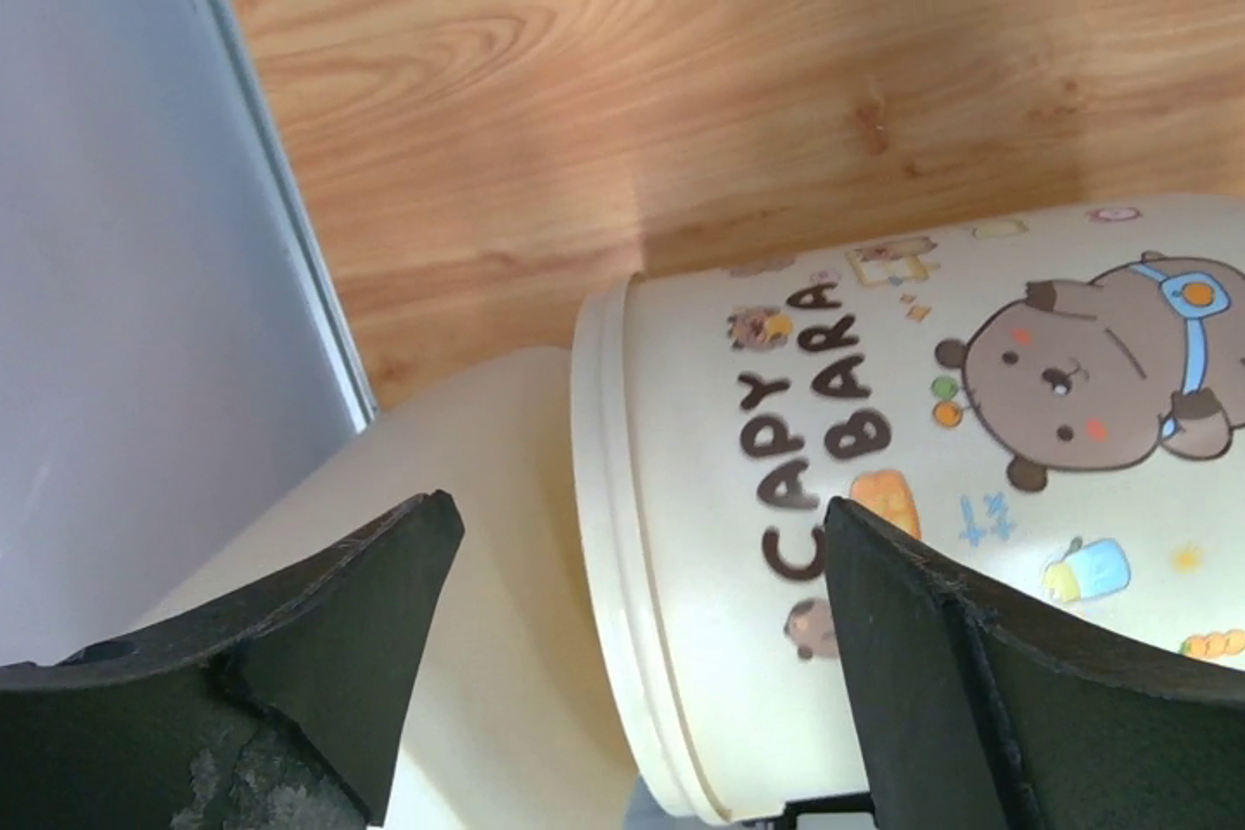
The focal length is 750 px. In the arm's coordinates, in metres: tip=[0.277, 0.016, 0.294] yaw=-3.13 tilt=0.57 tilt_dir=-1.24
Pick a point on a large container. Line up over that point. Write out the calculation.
Large container: at (1059, 379)
Spot straight below the gripper: (689, 377)
Offset right in the picture ≈ 0.109 m
Offset up in the picture ≈ 0.007 m
Picture right, in the arm's axes = (cos(yaw), sin(yaw)) = (cos(-3.13), sin(-3.13)) = (-1.000, -0.012)
Picture up, in the arm's axes = (-sin(yaw), cos(yaw)) = (0.012, -1.000)
Move = offset right · picture right + offset up · picture up = 0.109 · (-1.000, -0.012) + 0.007 · (0.012, -1.000) = (-0.109, -0.008) m
New position = tip + move = (0.277, 0.016) + (-0.109, -0.008) = (0.168, 0.008) m
Length of the move = √((-0.109)² + (-0.008)²) = 0.109 m
Lined up already (within 0.02 m)? 0.109 ≥ 0.02, so no
